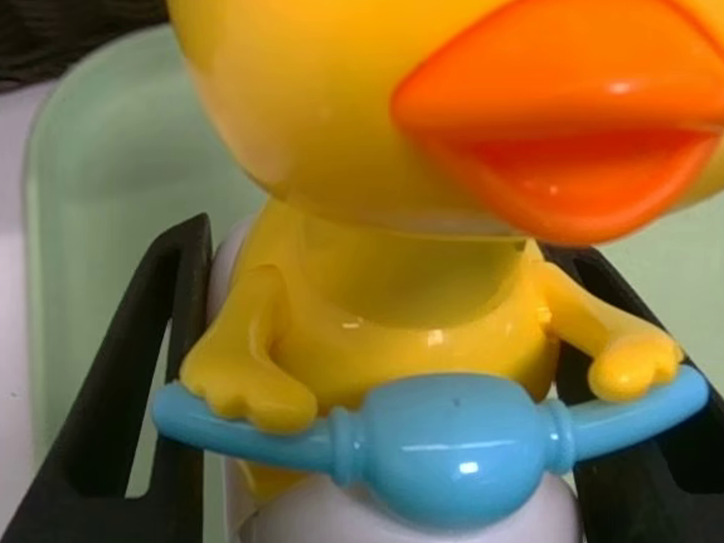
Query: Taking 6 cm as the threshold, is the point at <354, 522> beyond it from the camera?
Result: Yes
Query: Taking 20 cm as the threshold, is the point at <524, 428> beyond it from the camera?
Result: No
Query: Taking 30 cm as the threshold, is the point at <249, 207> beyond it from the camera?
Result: No
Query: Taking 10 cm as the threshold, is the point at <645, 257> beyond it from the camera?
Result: Yes
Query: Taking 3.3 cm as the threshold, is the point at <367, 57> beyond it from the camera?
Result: Yes
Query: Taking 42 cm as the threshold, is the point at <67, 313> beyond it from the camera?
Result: No
